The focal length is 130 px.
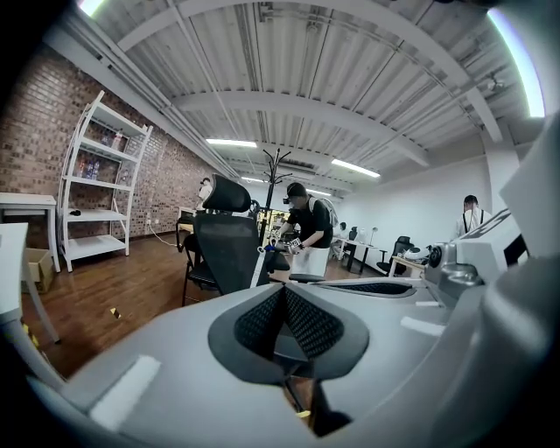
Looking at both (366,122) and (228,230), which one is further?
(366,122)

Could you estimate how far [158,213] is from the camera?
7.627ft

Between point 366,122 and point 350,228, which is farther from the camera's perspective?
point 350,228

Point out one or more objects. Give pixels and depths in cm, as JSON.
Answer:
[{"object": "broom handle", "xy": [260, 265], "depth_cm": 48.6}]

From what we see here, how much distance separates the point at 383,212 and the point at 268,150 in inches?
145.00

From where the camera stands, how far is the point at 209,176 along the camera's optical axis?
13.318 ft

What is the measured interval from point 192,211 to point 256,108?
3.041 meters

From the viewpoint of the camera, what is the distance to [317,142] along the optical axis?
2814 mm

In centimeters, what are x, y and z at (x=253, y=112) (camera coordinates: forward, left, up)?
(214.4, 52.4, 213.4)

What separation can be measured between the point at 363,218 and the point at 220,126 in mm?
5038

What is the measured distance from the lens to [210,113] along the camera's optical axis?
2.153m

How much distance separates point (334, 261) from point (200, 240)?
3949 mm

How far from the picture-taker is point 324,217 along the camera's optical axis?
118.5 cm

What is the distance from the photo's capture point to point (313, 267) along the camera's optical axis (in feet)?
4.613

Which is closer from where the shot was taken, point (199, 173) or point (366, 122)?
point (366, 122)

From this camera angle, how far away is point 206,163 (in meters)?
3.681

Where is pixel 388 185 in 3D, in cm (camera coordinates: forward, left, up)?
(311.1, -314.5, 103.0)

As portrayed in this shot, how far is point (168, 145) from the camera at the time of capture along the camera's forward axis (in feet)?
6.999
